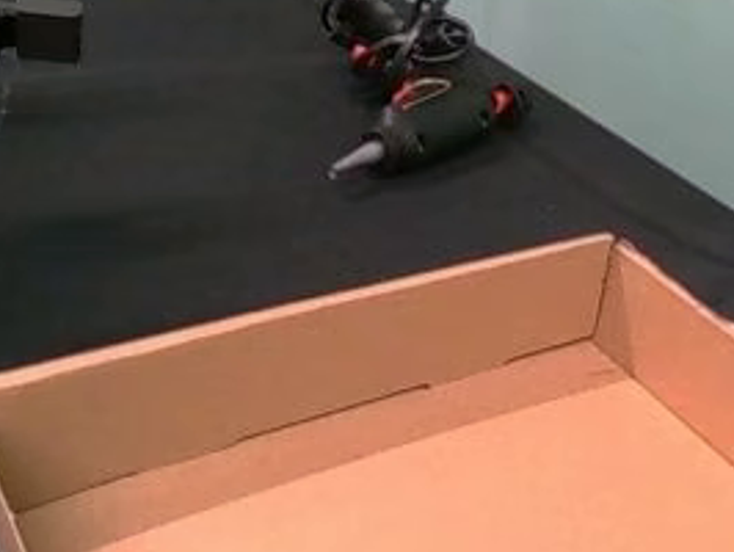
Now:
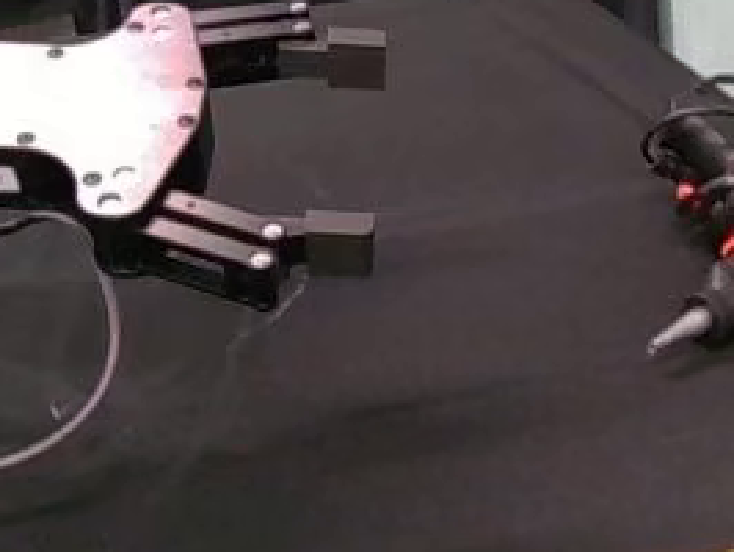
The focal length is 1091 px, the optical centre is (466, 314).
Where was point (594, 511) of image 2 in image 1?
[285, 291]
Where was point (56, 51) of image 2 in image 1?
out of view
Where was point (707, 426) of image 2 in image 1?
[381, 232]
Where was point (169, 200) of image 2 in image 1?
out of view
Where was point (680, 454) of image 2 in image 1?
[358, 251]
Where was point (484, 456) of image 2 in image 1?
[184, 254]
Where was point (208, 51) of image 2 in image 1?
out of view
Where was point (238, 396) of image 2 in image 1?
out of view
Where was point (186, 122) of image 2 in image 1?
out of view
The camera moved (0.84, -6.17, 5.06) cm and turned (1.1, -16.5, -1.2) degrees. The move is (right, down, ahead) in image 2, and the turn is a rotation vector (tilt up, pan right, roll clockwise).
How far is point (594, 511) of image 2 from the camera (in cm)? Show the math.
Same point in image 1: (285, 291)
Lens distortion: small
With the camera's turn undone = (285, 291) rotated by (-1.1, 16.5, 1.2) degrees = (602, 312)
Parallax in y = 312 - 511 = -199 px
Pixels from centre = 312 - 314 = -2 px
Depth = (focal length * move down - pixels from centre * move ahead) / parallax = (1091 * (-6.17) - (-2) * 5.06) / (-199) = (-6731.47 - (-10.12)) / (-199) = -6721.35 / (-199) = 33.8 cm
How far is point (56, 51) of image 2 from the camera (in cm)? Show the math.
Same point in image 1: out of view, so can't triangulate
Depth by eye: about 31.3 cm
